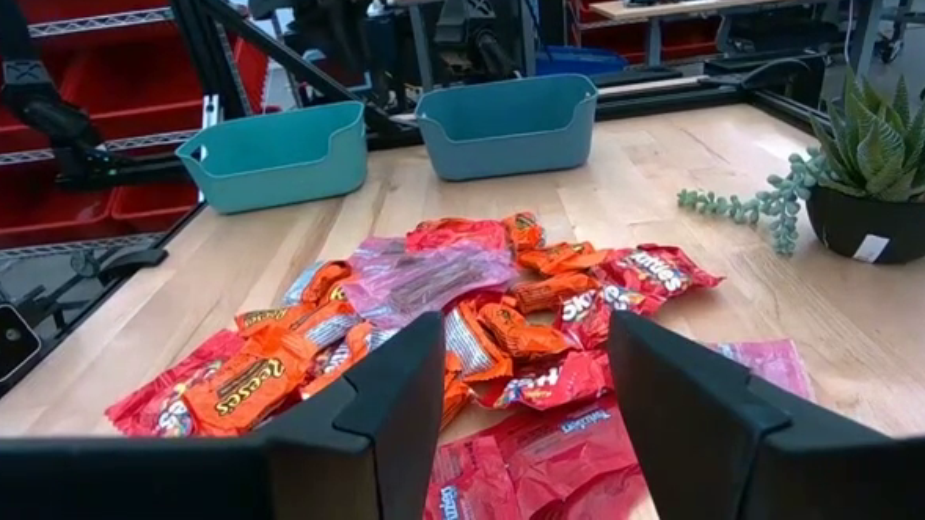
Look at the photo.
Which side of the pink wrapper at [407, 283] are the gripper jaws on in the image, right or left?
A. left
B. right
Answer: B.
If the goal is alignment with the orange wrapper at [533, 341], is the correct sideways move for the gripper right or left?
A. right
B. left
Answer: A.
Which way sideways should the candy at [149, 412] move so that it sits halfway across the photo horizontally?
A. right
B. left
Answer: A.
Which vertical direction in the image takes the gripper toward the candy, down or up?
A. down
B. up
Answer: A.
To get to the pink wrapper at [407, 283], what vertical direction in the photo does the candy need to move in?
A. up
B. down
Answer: A.
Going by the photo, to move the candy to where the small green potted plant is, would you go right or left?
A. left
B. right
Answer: B.
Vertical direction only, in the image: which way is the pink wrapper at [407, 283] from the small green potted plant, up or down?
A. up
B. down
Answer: B.
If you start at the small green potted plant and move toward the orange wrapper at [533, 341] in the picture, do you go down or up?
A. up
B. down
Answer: B.
